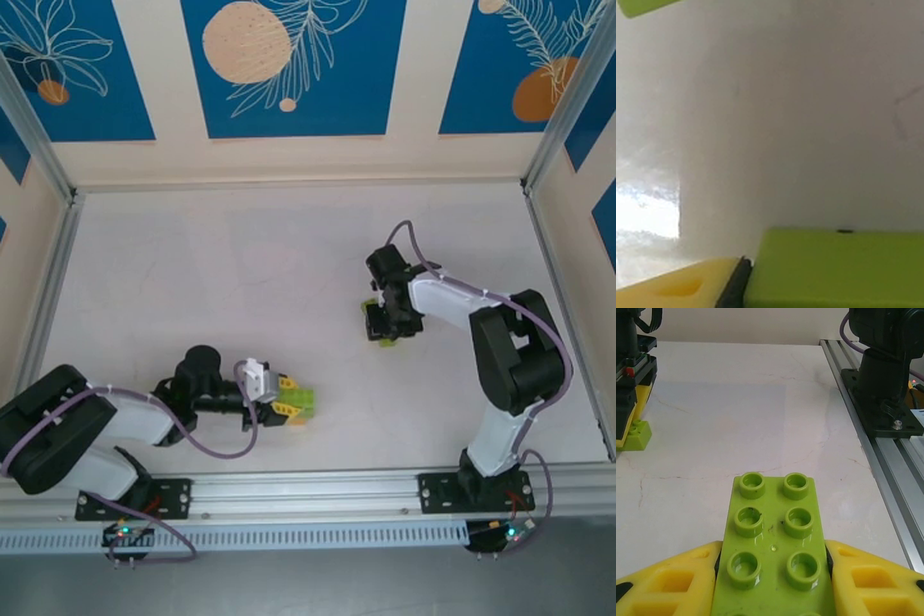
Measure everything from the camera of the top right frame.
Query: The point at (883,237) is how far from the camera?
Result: 3.8 inches
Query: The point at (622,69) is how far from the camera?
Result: 3.7 inches
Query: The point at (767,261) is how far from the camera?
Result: 3.6 inches
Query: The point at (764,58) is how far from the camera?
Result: 3.6 inches
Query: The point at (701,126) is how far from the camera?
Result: 3.8 inches
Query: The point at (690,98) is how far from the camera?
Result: 3.8 inches
